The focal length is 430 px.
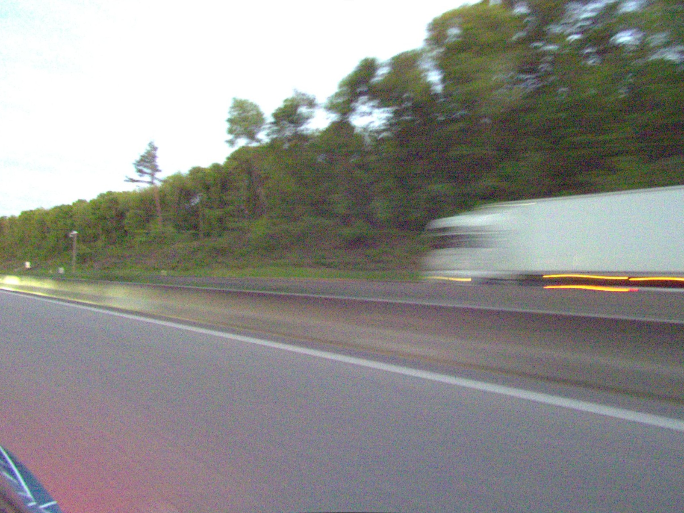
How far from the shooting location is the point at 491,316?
5755mm

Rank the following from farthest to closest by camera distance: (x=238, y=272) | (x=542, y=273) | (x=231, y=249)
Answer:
(x=231, y=249)
(x=238, y=272)
(x=542, y=273)

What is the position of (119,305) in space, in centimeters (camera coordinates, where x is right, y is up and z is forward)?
(-718, -154, 1396)

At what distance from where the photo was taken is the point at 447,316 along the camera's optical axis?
6.20 meters

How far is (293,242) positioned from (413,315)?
46.0 metres

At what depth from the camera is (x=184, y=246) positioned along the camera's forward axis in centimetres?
7233

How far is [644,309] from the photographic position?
248 inches

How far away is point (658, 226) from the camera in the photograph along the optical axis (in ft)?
44.8

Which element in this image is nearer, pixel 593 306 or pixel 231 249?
pixel 593 306

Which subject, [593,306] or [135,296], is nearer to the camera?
[593,306]

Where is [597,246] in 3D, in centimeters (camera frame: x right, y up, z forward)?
(900, 33, 1483)

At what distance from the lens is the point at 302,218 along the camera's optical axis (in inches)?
2190

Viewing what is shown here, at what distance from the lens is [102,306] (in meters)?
14.9

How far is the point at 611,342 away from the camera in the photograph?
476cm

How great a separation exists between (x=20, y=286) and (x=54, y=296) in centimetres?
705

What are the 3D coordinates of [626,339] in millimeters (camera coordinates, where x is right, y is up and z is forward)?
(3169, -896, 4692)

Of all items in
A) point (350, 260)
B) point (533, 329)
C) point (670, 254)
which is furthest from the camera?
point (350, 260)

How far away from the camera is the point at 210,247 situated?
6117cm

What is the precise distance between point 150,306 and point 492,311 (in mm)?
10361

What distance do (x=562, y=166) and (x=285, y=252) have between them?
30.0 m

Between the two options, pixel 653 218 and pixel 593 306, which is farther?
pixel 653 218

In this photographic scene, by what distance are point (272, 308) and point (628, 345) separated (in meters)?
6.28

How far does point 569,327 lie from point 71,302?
1802 centimetres
